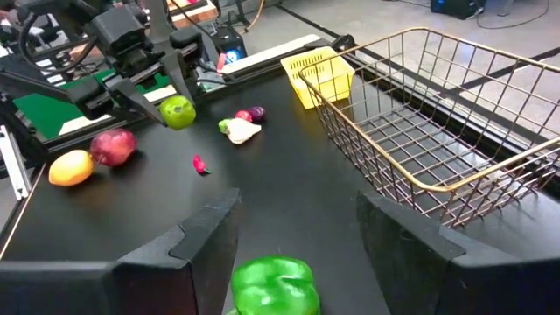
Relative to the gripper's fingertips, the more distant of the green pepper at pixel x=273, y=287 and the green lime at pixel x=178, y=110 is the green lime.
In image terms, the vertical direction the green lime must move to reach the red pepper at pixel x=199, y=164 is down.
the red pepper at pixel x=199, y=164 is the destination; in depth from the camera, the green pepper at pixel x=273, y=287 goes farther
Direction to move the gripper sideways, toward the red pepper at pixel x=199, y=164: left.
